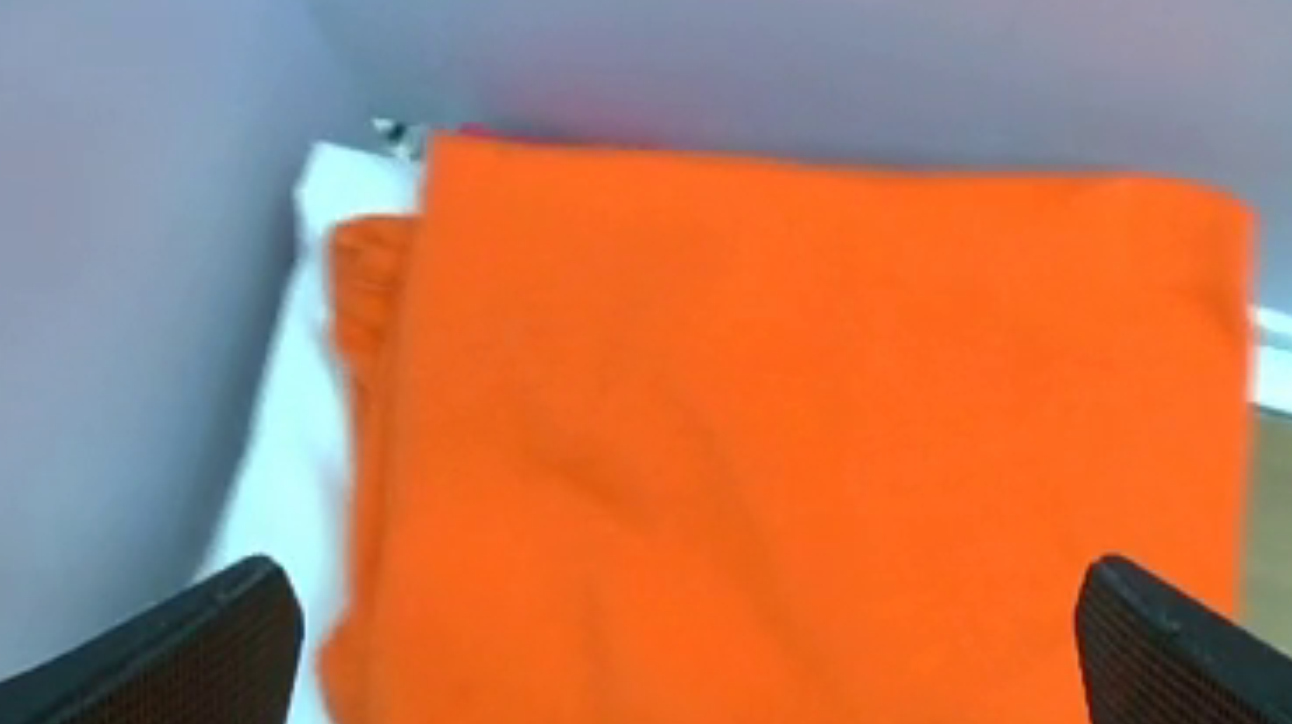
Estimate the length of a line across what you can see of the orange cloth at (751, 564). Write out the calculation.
True span ≈ 22.7 cm
Edges: (355, 545), (1232, 588)
Apparent span = √((1232 − 355)² + (588 − 545)²) = 878 px
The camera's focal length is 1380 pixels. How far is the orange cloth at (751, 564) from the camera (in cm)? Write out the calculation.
Depth = focal length × true span ÷ apparent span = 1380 × 22.7 ÷ 878 = 35.7 cm
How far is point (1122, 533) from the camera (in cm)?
34.5
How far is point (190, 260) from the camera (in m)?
0.389
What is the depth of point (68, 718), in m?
0.099
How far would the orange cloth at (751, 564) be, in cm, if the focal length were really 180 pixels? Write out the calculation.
Depth = focal length × true span ÷ apparent span = 180 × 22.7 ÷ 878 = 4.7 cm
